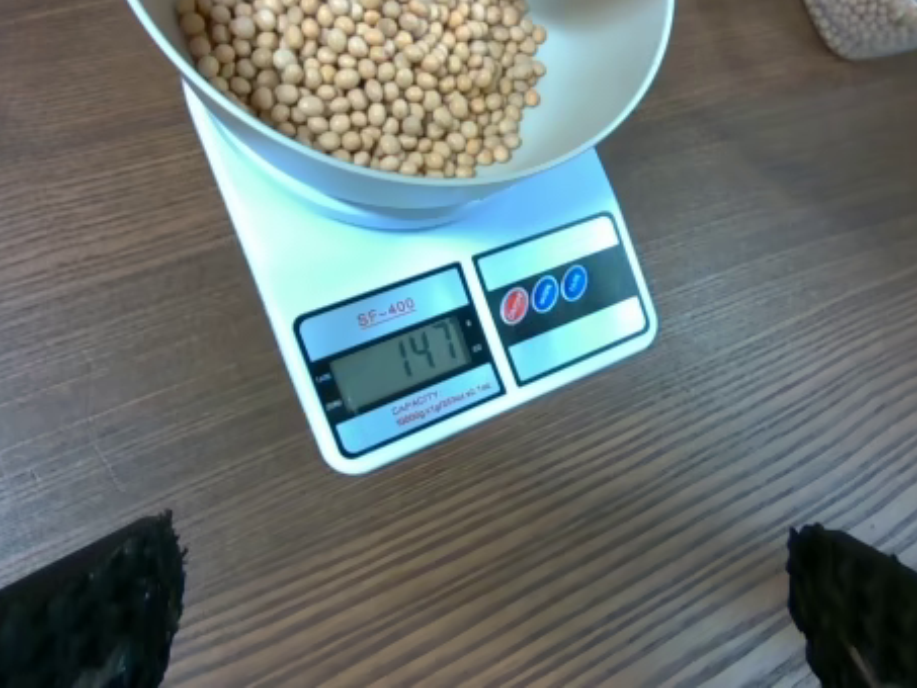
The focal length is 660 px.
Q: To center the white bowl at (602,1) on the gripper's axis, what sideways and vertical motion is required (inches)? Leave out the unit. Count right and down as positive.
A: [1, -3]
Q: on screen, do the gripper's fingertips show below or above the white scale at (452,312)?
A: below
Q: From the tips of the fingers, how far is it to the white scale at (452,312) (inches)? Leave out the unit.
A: 7
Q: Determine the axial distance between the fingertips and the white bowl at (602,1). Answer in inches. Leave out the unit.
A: 8
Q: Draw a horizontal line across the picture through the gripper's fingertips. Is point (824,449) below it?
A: no
